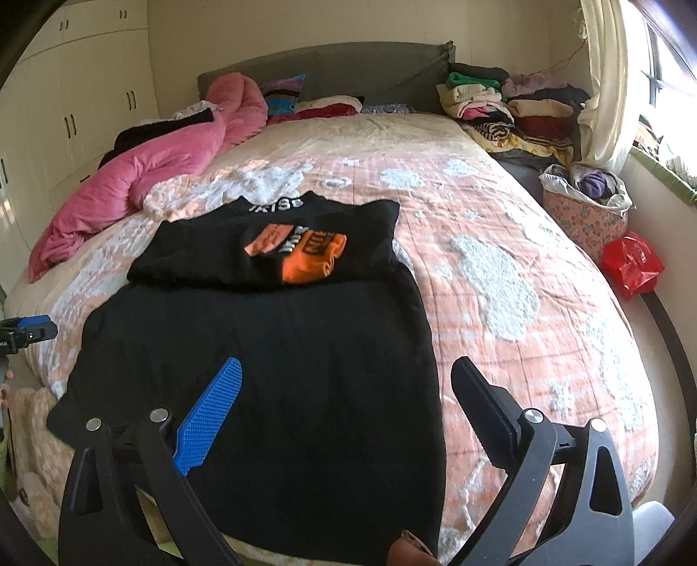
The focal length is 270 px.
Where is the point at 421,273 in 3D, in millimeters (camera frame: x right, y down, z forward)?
(81, -13, 283)

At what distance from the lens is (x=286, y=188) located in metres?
0.517

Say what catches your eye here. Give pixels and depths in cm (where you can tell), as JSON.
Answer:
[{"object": "basket", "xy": [584, 205]}, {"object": "black garment", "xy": [270, 348], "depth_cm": 22.0}, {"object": "red bag", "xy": [632, 261]}, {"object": "pink duvet", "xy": [144, 183], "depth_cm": 58.8}]

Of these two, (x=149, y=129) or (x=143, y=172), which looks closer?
(x=143, y=172)

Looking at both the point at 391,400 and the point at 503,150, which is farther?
the point at 503,150

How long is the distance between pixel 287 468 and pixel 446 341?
0.544 ft

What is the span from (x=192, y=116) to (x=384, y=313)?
1127mm

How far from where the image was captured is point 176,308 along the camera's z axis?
0.846ft

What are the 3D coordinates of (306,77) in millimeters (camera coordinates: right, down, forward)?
(-299, -1560, 1540)

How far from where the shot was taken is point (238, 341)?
22.5 centimetres

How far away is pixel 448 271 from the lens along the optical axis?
0.285 meters

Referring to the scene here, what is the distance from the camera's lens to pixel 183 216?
0.470m

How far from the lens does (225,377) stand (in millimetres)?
97

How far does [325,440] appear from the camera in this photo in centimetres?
16.5

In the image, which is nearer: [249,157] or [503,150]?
[249,157]

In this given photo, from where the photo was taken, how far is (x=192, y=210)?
1.626ft

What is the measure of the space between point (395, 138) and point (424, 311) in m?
0.880

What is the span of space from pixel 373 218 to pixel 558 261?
27.6 centimetres
